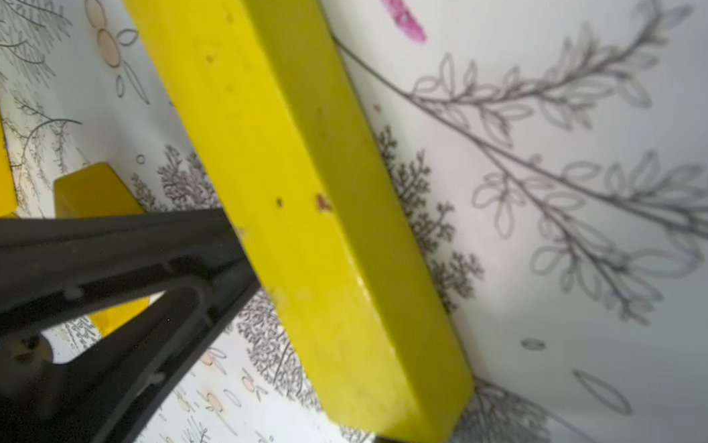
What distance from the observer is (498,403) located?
82 mm

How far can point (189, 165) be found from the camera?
11.5 cm

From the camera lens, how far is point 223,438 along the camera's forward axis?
0.19 meters

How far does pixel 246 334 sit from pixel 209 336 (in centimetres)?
3.5

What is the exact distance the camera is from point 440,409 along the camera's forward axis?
0.08 metres

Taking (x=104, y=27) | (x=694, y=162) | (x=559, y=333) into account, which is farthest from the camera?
(x=104, y=27)

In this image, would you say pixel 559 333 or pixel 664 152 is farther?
pixel 559 333

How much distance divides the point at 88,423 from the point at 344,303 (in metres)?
0.06

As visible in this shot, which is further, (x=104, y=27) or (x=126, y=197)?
(x=126, y=197)

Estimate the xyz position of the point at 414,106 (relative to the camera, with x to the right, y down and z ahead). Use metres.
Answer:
(0.009, -0.016, 0.065)

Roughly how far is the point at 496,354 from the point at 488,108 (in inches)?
1.60

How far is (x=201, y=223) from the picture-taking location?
0.308 ft

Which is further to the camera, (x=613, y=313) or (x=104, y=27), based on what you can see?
(x=104, y=27)

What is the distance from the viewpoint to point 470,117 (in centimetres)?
6.0

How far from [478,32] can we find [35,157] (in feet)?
0.63

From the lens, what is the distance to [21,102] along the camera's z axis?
171mm

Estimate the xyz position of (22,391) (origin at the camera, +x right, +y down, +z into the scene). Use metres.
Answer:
(-0.069, 0.032, 0.108)

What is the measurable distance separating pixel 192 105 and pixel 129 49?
4.6 cm

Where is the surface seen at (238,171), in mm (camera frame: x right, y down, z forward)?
(-18, -8, 76)

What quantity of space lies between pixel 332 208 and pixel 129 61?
0.08 m

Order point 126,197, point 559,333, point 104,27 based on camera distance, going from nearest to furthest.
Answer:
point 559,333
point 104,27
point 126,197

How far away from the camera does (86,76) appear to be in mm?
129

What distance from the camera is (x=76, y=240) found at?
0.283 feet
